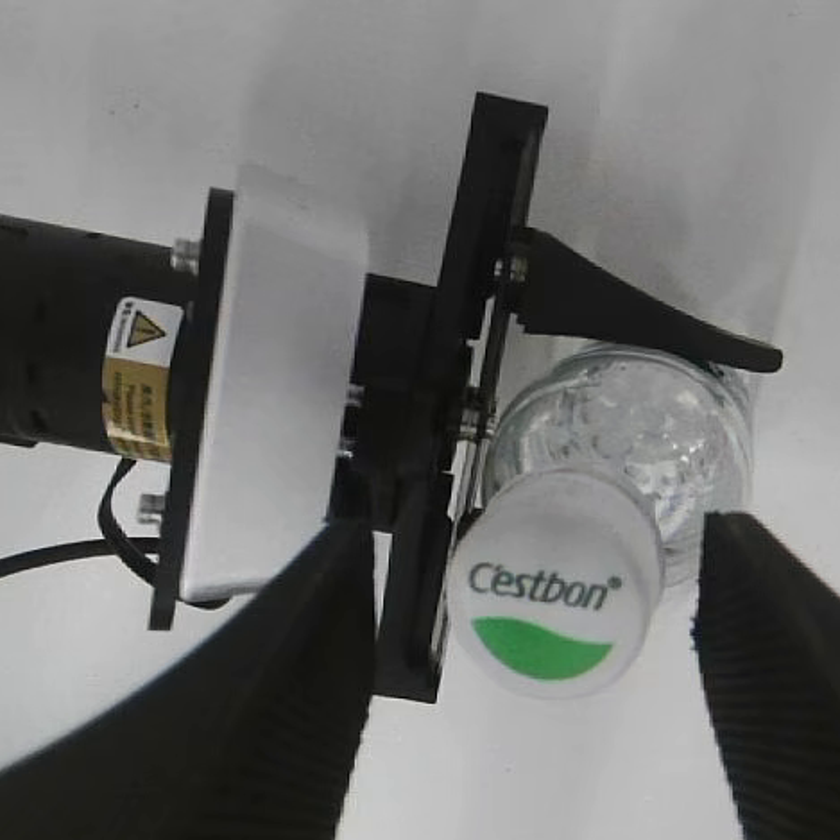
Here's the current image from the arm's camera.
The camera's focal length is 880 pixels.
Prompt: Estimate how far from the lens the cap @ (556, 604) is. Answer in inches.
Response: 5.1in

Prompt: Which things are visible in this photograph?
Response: The photograph shows a capped clear bottle, a robotic gripper with a cable and a warning label, two dark ridged fingers at the lower edge, and a pale surface.

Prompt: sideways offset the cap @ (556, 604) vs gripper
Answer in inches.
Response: Right 0.1in

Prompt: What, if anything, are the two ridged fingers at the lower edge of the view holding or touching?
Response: The two ridged fingers do not appear to be gripping anything, although the top of a bottle is positioned between them.

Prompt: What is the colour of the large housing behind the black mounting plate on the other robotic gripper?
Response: Light grey or silver

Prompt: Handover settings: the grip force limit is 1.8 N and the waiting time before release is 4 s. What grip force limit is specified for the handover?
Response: The specified grip force limit is 1.8 N.

